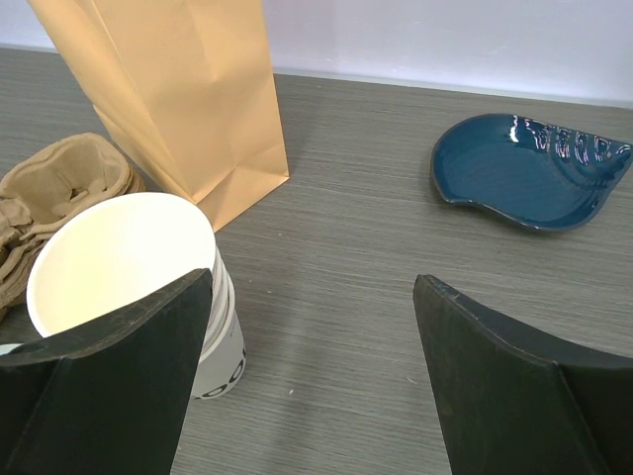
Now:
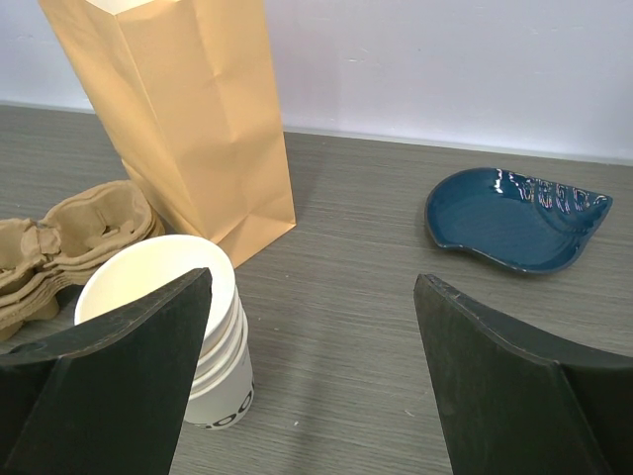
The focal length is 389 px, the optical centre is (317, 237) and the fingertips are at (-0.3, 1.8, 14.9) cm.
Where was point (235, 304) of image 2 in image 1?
[218, 271]
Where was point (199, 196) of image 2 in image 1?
[177, 146]
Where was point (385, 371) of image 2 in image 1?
[385, 336]
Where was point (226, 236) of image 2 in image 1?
[212, 191]
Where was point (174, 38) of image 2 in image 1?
out of view
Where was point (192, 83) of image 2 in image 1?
[159, 7]
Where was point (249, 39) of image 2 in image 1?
out of view
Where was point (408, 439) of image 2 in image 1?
[410, 407]
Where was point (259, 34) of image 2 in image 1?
out of view
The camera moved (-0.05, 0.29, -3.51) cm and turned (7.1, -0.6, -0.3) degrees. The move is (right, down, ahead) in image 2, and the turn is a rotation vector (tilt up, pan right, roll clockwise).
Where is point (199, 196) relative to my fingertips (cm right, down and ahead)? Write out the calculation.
Same point in image 1: (177, 146)
Lens distortion: small
With the camera's turn undone = (177, 146) rotated by (-7.1, 0.6, 0.3) degrees = (185, 195)
Shift in x = 185 - 199 = -14 px
Pixels from centre = 185 - 317 = -132 px
Depth = (focal length * move right - pixels from centre * move ahead) / shift = (389 * (-0.05) - (-132) * (-3.51)) / (-14) = (-19.45 - 463.32) / (-14) = -482.77 / (-14) = 34.5 cm
Right of the camera = (x - centre x) * depth / focal length = (199 - 317) * 34.5 / 389 = -10.5 cm
Down from the camera = (y - centre y) * depth / focal length = (196 - 237) * 34.5 / 389 = -3.6 cm
From the fingertips = (right, down, depth) - fingertips = (-10.5, -3.6, 34.5) - (-0.3, 1.8, 14.9) = (-10.2, -5.4, 19.6) cm
Between the fingers? no
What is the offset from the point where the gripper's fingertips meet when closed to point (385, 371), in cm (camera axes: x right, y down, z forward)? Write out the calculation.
Same point in image 1: (385, 336)
Lens distortion: small
With the camera's turn undone = (385, 336) rotated by (-7.1, 0.6, 0.3) degrees = (391, 390)
Shift in y = 390 - 371 = 19 px
Pixels from centre = 390 - 237 = 153 px
Depth = (focal length * move down - pixels from centre * move ahead) / shift = (389 * 0.29 - 153 * (-3.51)) / 19 = (112.81 - (-537.03)) / 19 = 649.84 / 19 = 34.2 cm
Right of the camera = (x - centre x) * depth / focal length = (385 - 317) * 34.2 / 389 = 6.0 cm
Down from the camera = (y - centre y) * depth / focal length = (371 - 237) * 34.2 / 389 = 11.8 cm
From the fingertips = (right, down, depth) - fingertips = (6.0, 11.8, 34.2) - (-0.3, 1.8, 14.9) = (6.3, 10.0, 19.3) cm
Between the fingers? no
